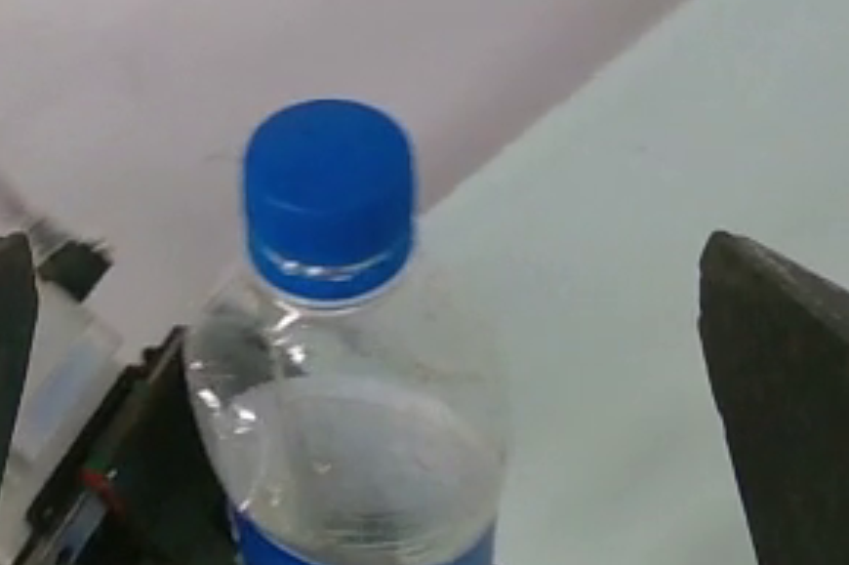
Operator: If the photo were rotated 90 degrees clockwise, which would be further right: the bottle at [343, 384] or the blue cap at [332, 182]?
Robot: The blue cap.
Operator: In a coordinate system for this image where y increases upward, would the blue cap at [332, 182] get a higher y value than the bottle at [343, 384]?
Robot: Yes.
